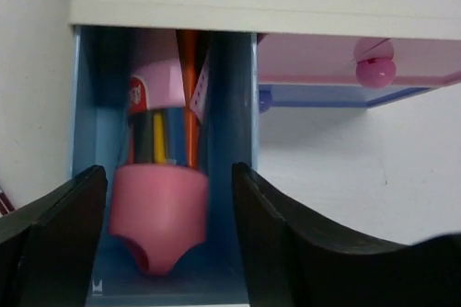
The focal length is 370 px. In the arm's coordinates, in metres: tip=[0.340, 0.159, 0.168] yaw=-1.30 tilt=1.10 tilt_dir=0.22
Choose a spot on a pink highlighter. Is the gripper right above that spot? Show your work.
Pink highlighter: at (159, 196)
Spot straight below the gripper: (167, 174)
Offset right in the picture ≈ -0.004 m
Offset up in the picture ≈ -0.009 m
Picture right, in the arm's axes = (cos(yaw), sin(yaw)) = (cos(-1.30), sin(-1.30)) = (0.267, -0.964)
Picture up, in the arm's axes = (-sin(yaw), cos(yaw)) = (0.964, 0.267)
Move = offset right × picture right + offset up × picture up = -0.004 × (0.267, -0.964) + (-0.009) × (0.964, 0.267) = (-0.010, 0.001) m
New position = tip + move = (0.340, 0.159) + (-0.010, 0.001) = (0.330, 0.160) m
Length of the move = √((-0.010)² + 0.001²) = 0.010 m
Lined up (within 0.02 m)? 0.010 < 0.02, so yes
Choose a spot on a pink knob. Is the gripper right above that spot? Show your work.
Pink knob: at (374, 73)
Spot straight below the gripper: (167, 174)
Offset right in the picture ≈ 0.111 m
Offset up in the picture ≈ 0.054 m
Picture right, in the arm's axes = (cos(yaw), sin(yaw)) = (cos(-1.30), sin(-1.30)) = (0.267, -0.964)
Picture up, in the arm's axes = (-sin(yaw), cos(yaw)) = (0.964, 0.267)
Move = offset right × picture right + offset up × picture up = 0.111 × (0.267, -0.964) + 0.054 × (0.964, 0.267) = (0.082, -0.093) m
New position = tip + move = (0.340, 0.159) + (0.082, -0.093) = (0.422, 0.066) m
Length of the move = √(0.082² + (-0.093)²) = 0.124 m
Lined up (within 0.02 m)? 0.124 ≥ 0.02, so no
